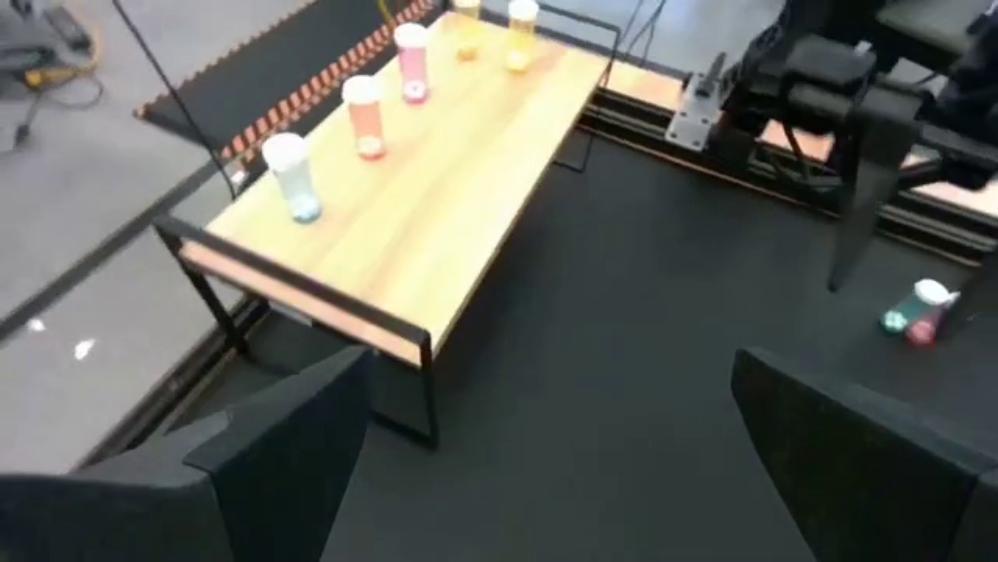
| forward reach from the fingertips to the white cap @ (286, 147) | 24.5 centimetres |
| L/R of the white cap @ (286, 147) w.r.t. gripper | Left |
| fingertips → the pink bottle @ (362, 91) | 33.1 centimetres |
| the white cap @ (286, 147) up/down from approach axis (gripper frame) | 2.8 centimetres up |
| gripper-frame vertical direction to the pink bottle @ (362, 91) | Up |
